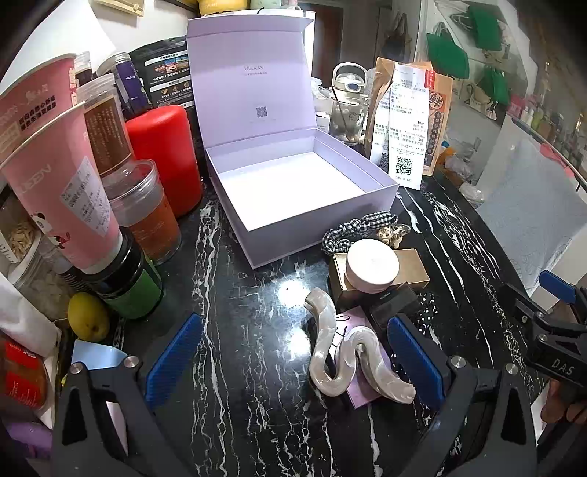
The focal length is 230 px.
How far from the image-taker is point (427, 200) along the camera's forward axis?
360 mm

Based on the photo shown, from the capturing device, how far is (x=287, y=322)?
213 mm

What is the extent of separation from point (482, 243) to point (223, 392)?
445 millimetres

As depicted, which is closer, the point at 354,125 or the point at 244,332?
the point at 244,332

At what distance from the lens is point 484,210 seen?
2.166ft

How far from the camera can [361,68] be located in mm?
421

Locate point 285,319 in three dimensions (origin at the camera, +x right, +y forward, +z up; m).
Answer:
(-0.007, 0.215, -0.070)

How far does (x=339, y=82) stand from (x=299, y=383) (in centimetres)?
62.7

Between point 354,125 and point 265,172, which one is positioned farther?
point 354,125

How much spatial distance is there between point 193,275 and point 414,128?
43.2cm

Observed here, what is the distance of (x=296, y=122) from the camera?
379 mm

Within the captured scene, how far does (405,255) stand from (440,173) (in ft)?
1.248

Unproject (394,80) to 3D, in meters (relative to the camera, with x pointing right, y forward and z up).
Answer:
(0.189, 0.301, 0.312)

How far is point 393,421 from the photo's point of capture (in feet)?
0.476

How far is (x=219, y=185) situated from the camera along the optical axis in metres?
0.287

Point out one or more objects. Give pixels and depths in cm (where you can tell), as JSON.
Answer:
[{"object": "yellow fruit", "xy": [88, 316]}, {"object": "red canister", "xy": [165, 154], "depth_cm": 22.8}, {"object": "checked scrunchie", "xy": [360, 228], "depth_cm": 25.1}, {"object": "round pink jar", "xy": [372, 266], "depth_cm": 18.7}, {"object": "lilac gift box", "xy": [294, 191], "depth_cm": 34.4}, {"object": "lilac card", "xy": [363, 389], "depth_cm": 15.6}]

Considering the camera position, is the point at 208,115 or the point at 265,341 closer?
the point at 265,341

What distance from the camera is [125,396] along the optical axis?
0.144ft
